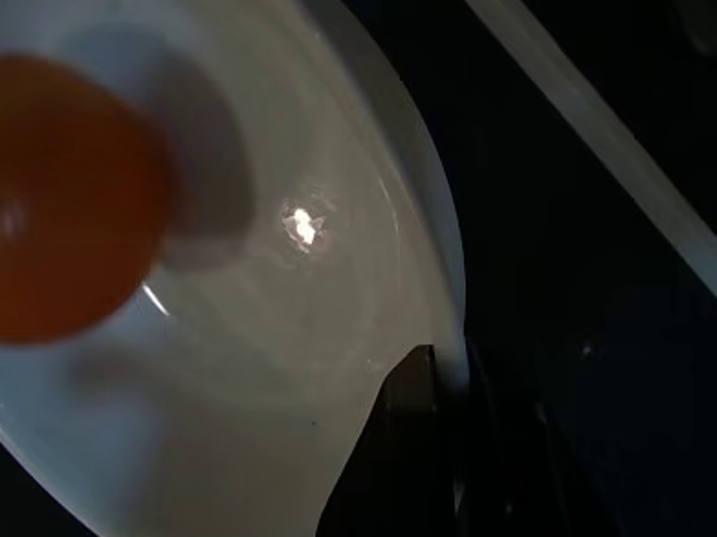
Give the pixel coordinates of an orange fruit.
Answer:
(33, 204)

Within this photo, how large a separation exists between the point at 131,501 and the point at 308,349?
0.185ft

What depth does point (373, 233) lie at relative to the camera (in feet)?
0.43

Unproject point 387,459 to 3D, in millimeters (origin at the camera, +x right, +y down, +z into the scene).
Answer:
(3, 20, 77)

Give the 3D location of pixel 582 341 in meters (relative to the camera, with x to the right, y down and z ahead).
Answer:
(0.113, 0.037, 0.372)

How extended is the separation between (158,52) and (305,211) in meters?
0.04

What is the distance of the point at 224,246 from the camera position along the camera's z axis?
6.33 inches

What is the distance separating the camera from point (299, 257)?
0.15 m

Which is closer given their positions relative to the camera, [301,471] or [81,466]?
[301,471]

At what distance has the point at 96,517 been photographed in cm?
18.0

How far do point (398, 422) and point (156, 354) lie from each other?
0.10 metres

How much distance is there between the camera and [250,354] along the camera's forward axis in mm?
163

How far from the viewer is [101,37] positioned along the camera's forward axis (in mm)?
145

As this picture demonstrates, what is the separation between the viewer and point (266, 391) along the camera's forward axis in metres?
0.16

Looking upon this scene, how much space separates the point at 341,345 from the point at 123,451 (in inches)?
2.42

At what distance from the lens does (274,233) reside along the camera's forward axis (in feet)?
0.49

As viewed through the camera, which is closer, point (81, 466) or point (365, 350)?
point (365, 350)

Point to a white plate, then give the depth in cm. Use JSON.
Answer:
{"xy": [272, 394], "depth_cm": 16.1}
